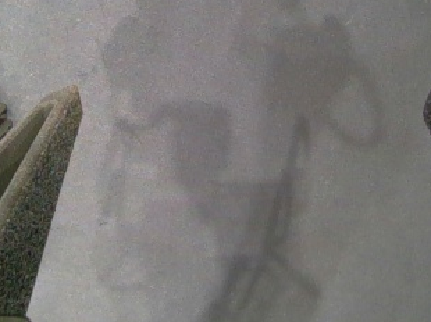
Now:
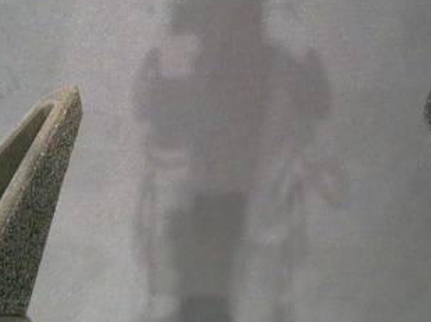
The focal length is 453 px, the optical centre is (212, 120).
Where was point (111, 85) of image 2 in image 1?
[220, 74]
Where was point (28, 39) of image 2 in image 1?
[125, 9]
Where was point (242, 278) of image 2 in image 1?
[325, 287]
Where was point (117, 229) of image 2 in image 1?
[199, 230]
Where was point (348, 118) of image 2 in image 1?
out of view
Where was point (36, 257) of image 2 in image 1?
on the gripper
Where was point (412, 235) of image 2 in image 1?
out of view
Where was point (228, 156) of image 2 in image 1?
[340, 164]
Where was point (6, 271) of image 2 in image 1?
on the gripper
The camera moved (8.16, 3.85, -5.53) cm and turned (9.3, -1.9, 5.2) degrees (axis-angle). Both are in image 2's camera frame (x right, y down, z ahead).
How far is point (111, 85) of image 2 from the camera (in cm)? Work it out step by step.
Same point in image 1: (220, 74)
Lens distortion: small
With the camera's turn undone = (220, 74) rotated by (-9.3, 1.9, -5.2) degrees = (234, 146)
Disparity in x = 234 - 111 = 123 px
Pixels from centre = 234 - 212 = 22 px
Depth = (focal length * move right - pixels from centre * move ahead) / disparity = (453 * 8.16 - 22 * (-5.53)) / 123 = (3696.48 - (-121.66)) / 123 = 3818.14 / 123 = 31.0 cm
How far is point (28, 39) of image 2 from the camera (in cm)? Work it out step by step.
Same point in image 1: (125, 9)
Lens distortion: small
With the camera's turn undone = (125, 9) rotated by (-9.3, 1.9, -5.2) degrees = (136, 92)
Disparity in x = 136 - 28 = 108 px
Pixels from centre = 136 - 212 = -76 px
Depth = (focal length * move right - pixels from centre * move ahead) / disparity = (453 * 8.16 - (-76) * (-5.53)) / 108 = (3696.48 - 420.28) / 108 = 3276.2 / 108 = 30.3 cm
